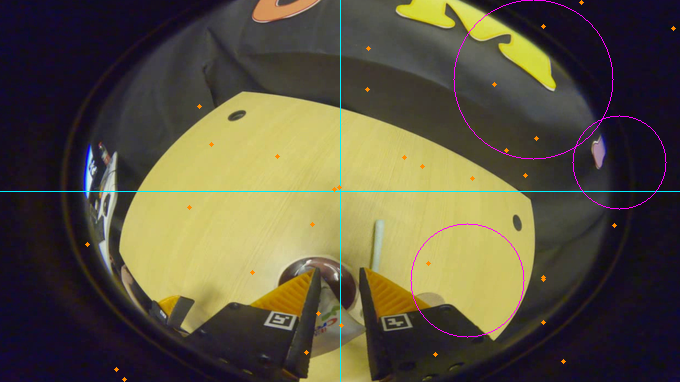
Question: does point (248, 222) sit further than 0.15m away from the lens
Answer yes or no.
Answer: yes

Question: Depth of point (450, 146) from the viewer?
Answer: That's 0.37m.

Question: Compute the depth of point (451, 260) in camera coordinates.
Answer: About 0.23m.

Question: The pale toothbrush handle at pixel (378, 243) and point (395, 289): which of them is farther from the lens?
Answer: I think the pale toothbrush handle at pixel (378, 243).

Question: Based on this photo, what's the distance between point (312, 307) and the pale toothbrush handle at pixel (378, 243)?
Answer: I'd say 0.18m.

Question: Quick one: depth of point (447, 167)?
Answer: Its depth is about 0.35m.

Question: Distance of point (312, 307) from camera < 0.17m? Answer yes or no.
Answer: yes

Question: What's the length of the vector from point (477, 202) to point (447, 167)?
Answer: About 0.12m.

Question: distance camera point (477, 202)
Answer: About 0.30m from the camera.

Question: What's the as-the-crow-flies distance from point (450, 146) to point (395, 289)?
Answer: That's roughly 0.42m.

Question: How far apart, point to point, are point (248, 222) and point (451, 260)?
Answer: 0.34m

